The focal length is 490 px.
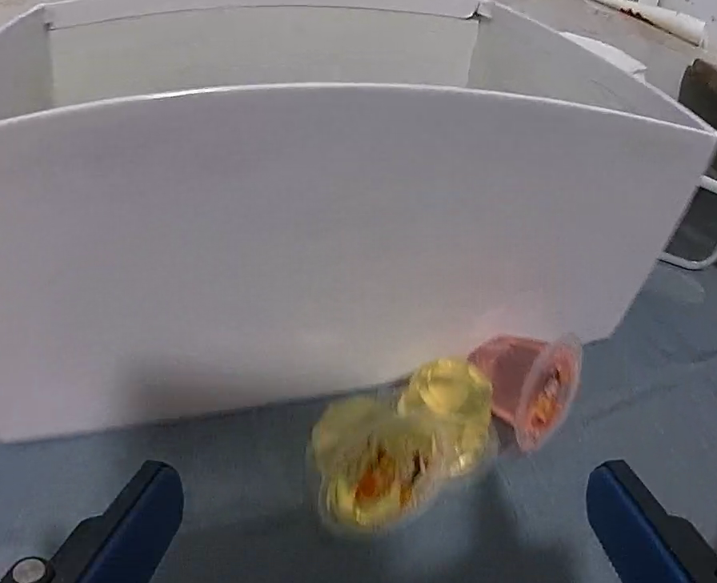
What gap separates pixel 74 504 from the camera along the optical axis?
0.137 m

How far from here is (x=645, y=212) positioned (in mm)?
162

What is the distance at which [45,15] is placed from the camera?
208 mm

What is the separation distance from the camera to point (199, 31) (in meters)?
0.252

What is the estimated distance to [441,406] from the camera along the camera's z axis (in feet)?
0.517

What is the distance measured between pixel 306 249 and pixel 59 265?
66mm

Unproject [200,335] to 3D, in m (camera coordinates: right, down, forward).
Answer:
(-0.047, 0.013, 0.141)

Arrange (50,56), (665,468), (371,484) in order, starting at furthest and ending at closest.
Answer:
(50,56) → (665,468) → (371,484)

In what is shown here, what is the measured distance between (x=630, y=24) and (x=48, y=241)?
62.4cm

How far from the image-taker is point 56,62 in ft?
0.762

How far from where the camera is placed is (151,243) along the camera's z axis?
0.114m

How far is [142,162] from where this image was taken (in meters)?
0.099

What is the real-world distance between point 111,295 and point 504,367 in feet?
0.442

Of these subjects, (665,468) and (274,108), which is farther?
(665,468)

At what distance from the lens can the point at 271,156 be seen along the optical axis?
0.109 meters

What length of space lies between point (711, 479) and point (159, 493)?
22.0cm

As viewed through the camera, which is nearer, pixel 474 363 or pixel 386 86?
pixel 386 86

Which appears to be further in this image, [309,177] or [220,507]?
[220,507]

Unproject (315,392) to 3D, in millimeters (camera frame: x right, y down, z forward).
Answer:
(-16, 38, 181)

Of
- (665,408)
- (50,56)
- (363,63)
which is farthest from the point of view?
(363,63)

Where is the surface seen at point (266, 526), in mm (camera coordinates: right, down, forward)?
(-31, 75, 144)

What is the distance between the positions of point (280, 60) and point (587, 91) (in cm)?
18.0

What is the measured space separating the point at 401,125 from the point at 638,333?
0.195 meters
